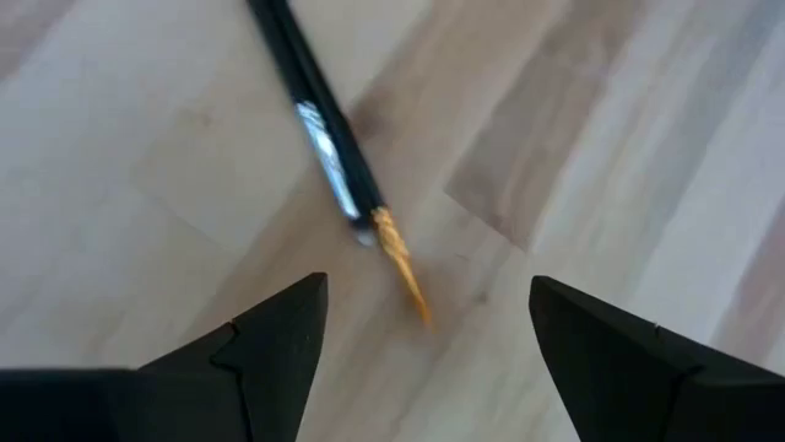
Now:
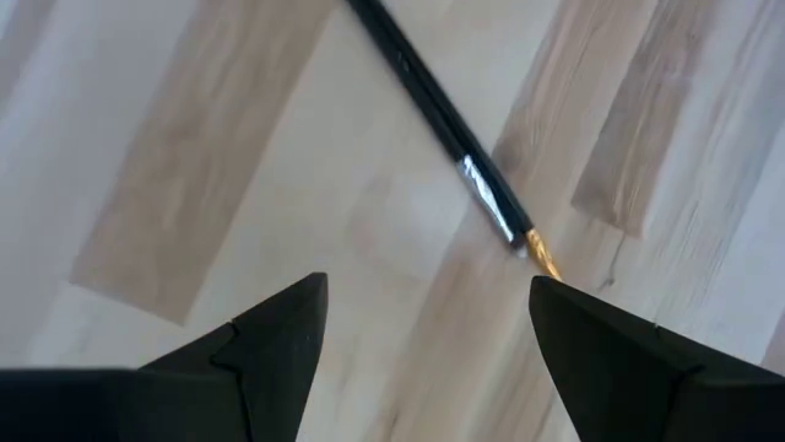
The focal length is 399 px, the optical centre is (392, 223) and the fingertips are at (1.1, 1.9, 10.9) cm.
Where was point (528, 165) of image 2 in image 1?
[394, 132]
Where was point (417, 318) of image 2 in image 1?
[212, 300]
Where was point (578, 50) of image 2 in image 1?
[476, 16]
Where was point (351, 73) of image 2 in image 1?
out of view
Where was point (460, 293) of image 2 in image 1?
[277, 276]
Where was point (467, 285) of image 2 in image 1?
[289, 267]
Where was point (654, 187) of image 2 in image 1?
[552, 193]
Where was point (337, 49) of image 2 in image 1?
out of view
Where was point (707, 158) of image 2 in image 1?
[618, 171]
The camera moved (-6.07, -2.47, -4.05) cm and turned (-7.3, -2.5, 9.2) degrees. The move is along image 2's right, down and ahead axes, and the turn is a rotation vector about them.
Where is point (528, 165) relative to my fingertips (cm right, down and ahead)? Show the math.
Same point in image 1: (394, 132)
Lens distortion: small
With the camera's turn undone = (394, 132) rotated by (7.3, 2.5, -9.2) degrees = (392, 76)
Parallax in x = 392 − 528 = -136 px
Pixels from centre = 392 − 392 = 0 px
Depth = (focal length × move right − pixels from centre × move ahead) / parallax = (399 × (-6.07) − 0 × (-4.05)) / (-136) = (-2421.93 − 0) / (-136) = -2421.93 / (-136) = 17.8 cm
Right of the camera = (x − centre x) × depth / focal length = (528 − 392) × 17.8 / 399 = 6.1 cm
Down from the camera = (y − centre y) × depth / focal length = (165 − 223) × 17.8 / 399 = -2.6 cm
Offset = (right, down, depth) − fingertips = (6.1, -2.6, 17.8) − (1.1, 1.9, 10.9) = (5.0, -4.5, 6.9) cm
Would closing now pinch that exact spot? no
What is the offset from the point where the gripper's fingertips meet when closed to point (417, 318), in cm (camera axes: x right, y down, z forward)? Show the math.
Same point in image 1: (212, 300)
Lens distortion: small
With the camera's turn undone = (212, 300) rotated by (7.3, 2.5, -9.2) degrees = (246, 273)
Parallax in x = 246 − 417 = -171 px
Pixels from centre = 246 − 392 = -146 px
Depth = (focal length × move right − pixels from centre × move ahead) / parallax = (399 × (-6.07) − (-146) × (-4.05)) / (-171) = (-2421.93 − 591.3) / (-171) = -3013.23 / (-171) = 17.6 cm
Right of the camera = (x − centre x) × depth / focal length = (417 − 392) × 17.6 / 399 = 1.1 cm
Down from the camera = (y − centre y) × depth / focal length = (318 − 223) × 17.6 / 399 = 4.2 cm
Offset = (right, down, depth) − fingertips = (1.1, 4.2, 17.6) − (1.1, 1.9, 10.9) = (0.0, 2.3, 6.7) cm
Would closing now pinch that exact spot? no
